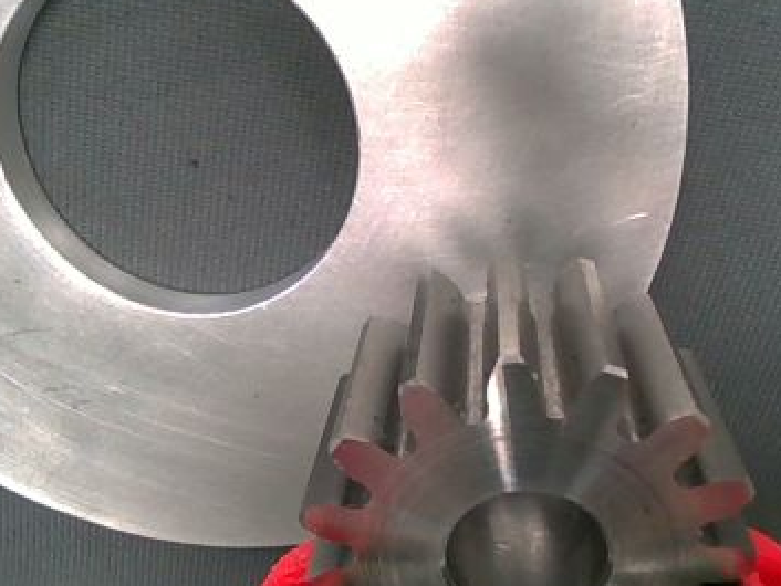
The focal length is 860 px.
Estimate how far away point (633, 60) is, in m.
0.108
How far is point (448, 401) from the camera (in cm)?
7.6
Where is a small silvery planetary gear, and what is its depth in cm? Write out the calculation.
Location: (532, 487)
Edge pixels: (305, 510), (741, 470)
Span in pixels = sqrt((741 - 305)**2 + (510 - 470)**2) = 438 px
Actual span ~ 4.0 cm
Distance = focal length * actual span / span in pixels = 860 * 4.0 / 438 = 7.9 cm
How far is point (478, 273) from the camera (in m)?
0.121
